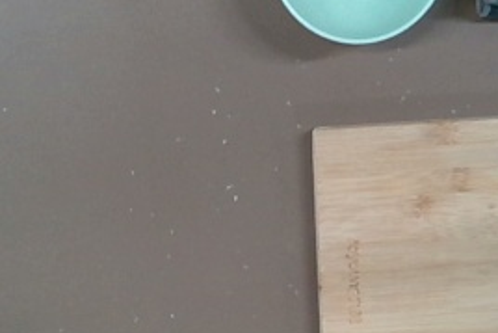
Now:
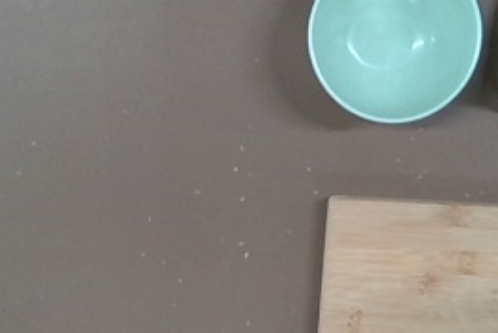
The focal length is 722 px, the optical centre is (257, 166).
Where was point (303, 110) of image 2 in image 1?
[276, 43]
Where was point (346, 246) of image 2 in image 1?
[335, 177]
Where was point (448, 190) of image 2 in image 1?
[433, 108]
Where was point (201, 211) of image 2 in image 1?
[184, 158]
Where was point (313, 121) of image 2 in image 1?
[287, 53]
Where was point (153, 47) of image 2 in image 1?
out of view
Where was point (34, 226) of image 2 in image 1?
[17, 193]
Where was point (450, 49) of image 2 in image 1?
out of view
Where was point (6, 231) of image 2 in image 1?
out of view
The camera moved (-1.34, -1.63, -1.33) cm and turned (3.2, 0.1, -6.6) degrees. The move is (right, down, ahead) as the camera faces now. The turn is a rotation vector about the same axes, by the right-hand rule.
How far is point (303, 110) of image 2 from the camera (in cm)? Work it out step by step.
In image 1: (276, 43)
Lens distortion: small
With the camera's turn undone = (276, 43) rotated by (-3.2, -0.1, 6.6) degrees = (286, 87)
Disparity in y = 87 - 110 = -23 px
Pixels from centre = 87 - 166 = -79 px
Depth = (focal length × move down - pixels from centre × move ahead) / disparity = (722 × (-1.63) - (-79) × (-1.33)) / (-23) = (-1176.86 - 105.07) / (-23) = -1281.93 / (-23) = 55.7 cm
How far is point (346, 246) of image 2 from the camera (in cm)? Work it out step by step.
In image 1: (335, 177)
Lens distortion: small
With the camera's turn undone = (335, 177) rotated by (-3.2, -0.1, 6.6) degrees = (330, 226)
Disparity in y = 226 - 246 = -20 px
Pixels from centre = 226 - 166 = 60 px
Depth = (focal length × move down - pixels from centre × move ahead) / disparity = (722 × (-1.63) - 60 × (-1.33)) / (-20) = (-1176.86 - (-79.8)) / (-20) = -1097.06 / (-20) = 54.9 cm
